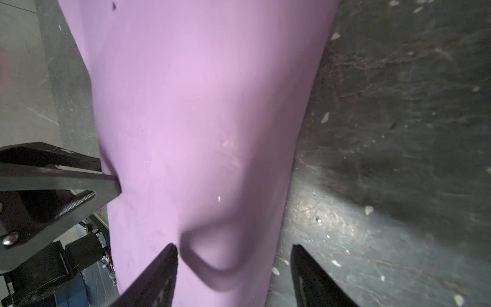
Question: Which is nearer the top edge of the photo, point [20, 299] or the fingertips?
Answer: The fingertips are closer to the top edge than point [20, 299].

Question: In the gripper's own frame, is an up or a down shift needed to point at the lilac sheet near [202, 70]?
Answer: Shift up.

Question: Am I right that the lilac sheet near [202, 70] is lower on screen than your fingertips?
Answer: No.

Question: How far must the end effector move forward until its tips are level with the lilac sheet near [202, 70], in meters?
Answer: About 0.008 meters, forward only.

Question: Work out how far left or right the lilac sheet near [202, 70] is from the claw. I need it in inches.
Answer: Around 0.4 inches left.

